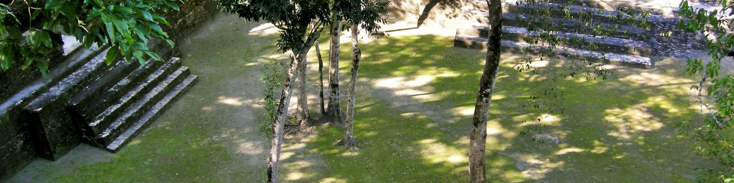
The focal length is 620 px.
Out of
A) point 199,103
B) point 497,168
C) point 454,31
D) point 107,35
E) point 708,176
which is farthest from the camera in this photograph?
point 454,31

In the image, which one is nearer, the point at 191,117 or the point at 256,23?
the point at 191,117

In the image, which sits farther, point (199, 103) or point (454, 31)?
point (454, 31)

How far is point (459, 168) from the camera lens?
354 inches

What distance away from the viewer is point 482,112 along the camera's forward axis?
7.50 m

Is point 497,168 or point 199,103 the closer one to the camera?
point 497,168

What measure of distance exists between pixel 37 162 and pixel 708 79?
39.9 ft

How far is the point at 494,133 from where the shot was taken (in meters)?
9.98

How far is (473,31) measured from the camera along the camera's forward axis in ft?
45.1

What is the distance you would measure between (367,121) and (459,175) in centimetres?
212

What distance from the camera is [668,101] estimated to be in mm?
11109

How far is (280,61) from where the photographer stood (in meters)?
12.6

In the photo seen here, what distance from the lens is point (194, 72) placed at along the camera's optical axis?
477 inches

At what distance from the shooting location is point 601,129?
10117mm

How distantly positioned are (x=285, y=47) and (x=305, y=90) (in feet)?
10.4

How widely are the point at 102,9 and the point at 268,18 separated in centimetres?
252

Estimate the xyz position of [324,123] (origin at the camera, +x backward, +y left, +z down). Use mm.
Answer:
(-10258, 696, 526)

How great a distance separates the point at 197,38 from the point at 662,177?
9.72 metres

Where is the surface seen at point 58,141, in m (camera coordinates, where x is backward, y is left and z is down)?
(-9.26, 4.62, 0.75)

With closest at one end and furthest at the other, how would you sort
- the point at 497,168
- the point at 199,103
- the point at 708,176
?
the point at 708,176 < the point at 497,168 < the point at 199,103

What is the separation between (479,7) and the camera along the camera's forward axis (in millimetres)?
14484

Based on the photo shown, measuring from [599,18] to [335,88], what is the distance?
6.34m

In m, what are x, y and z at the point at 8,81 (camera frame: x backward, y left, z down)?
(-8.83, 5.10, -0.15)
